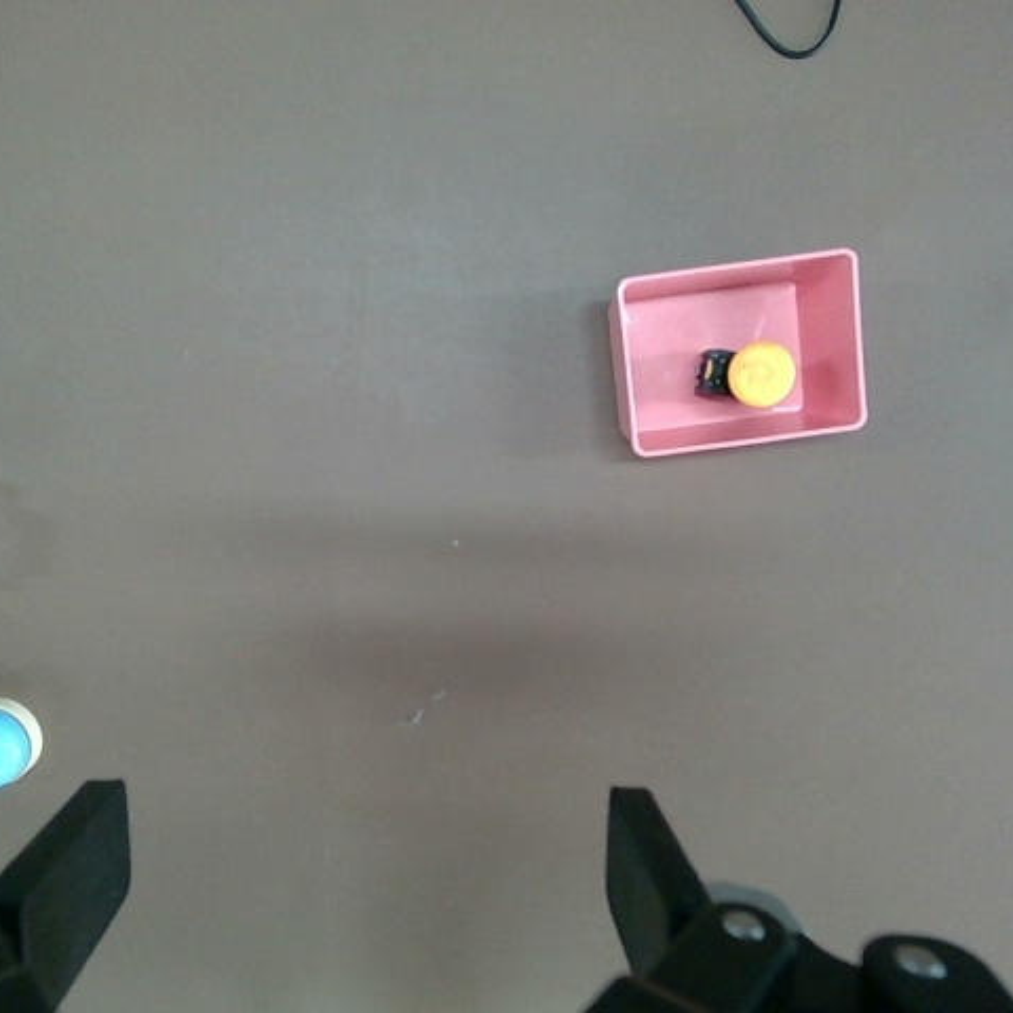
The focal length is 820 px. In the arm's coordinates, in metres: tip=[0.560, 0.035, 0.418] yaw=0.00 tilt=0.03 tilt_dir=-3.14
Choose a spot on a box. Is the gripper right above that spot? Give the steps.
Box: at (657, 431)
Where the gripper would land: (425, 524)
Error right in the picture ~ 0.161 m
Error up in the picture ~ 0.065 m
Picture right, in the arm's axes = (cos(yaw), sin(yaw)) = (cos(0.00), sin(0.00)) = (1.000, 0.000)
Picture up, in the arm's axes = (-sin(yaw), cos(yaw)) = (0.000, 1.000)
Move = error right * picture right + error up * picture up = 0.161 * (1.000, 0.000) + 0.065 * (0.000, 1.000) = (0.161, 0.065) m
New position = tip + move = (0.560, 0.035) + (0.161, 0.065) = (0.721, 0.100) m
Distance to move = sqrt(0.161**2 + 0.065**2) = 0.174 m
Lined up (within 0.02 m)? 0.174 >= 0.02, so no
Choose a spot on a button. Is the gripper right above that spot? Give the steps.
Button: at (760, 374)
Where the gripper would land: (425, 524)
Error right in the picture ~ 0.200 m
Error up in the picture ~ 0.100 m
Picture right, in the arm's axes = (cos(yaw), sin(yaw)) = (cos(0.00), sin(0.00)) = (1.000, 0.000)
Picture up, in the arm's axes = (-sin(yaw), cos(yaw)) = (0.000, 1.000)
Move = error right * picture right + error up * picture up = 0.200 * (1.000, 0.000) + 0.100 * (0.000, 1.000) = (0.200, 0.100) m
New position = tip + move = (0.560, 0.035) + (0.200, 0.100) = (0.760, 0.135) m
Distance to move = sqrt(0.200**2 + 0.100**2) = 0.224 m
Lined up (within 0.02 m)? 0.224 >= 0.02, so no
